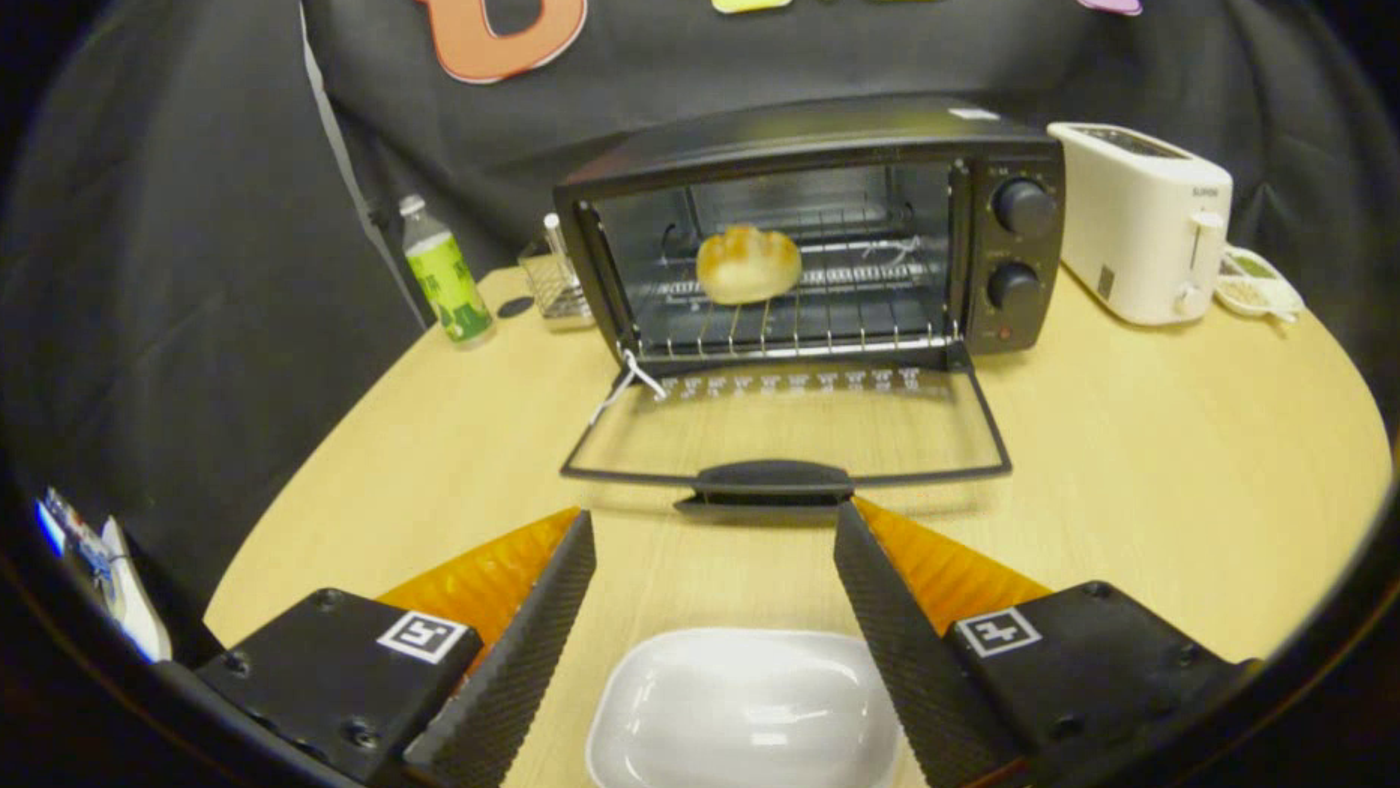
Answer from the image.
the golden bread roll at column 751, row 258 grip opening ... 72 mm
less depth (the green-labelled bottle at column 437, row 261 vs the golden bread roll at column 751, row 258) ... The golden bread roll
camera depth of the black toaster oven at column 784, row 176 ... 267 mm
